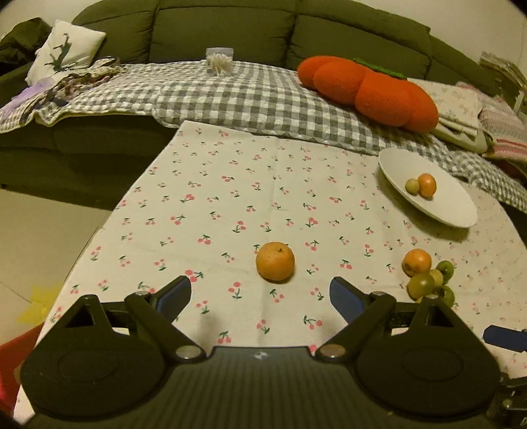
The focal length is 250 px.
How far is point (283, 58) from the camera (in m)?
0.798
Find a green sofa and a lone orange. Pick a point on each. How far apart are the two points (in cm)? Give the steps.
Green sofa: at (230, 29), depth ≈ 72.0 cm
Lone orange: at (275, 261), depth ≈ 21.2 cm
Gap in the image plane ≈ 77.3 cm
Depth gap = 72.0 - 21.2 = 50.8 cm
Total distance = √(gap in the image plane² + depth gap²) = √(77.3² + 50.8²) = 92.5 cm
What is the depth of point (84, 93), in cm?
47.1
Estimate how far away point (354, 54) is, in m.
0.730
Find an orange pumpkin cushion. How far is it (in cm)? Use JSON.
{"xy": [368, 86], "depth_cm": 39.2}
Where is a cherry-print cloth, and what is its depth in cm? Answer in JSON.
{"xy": [230, 197], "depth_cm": 29.9}
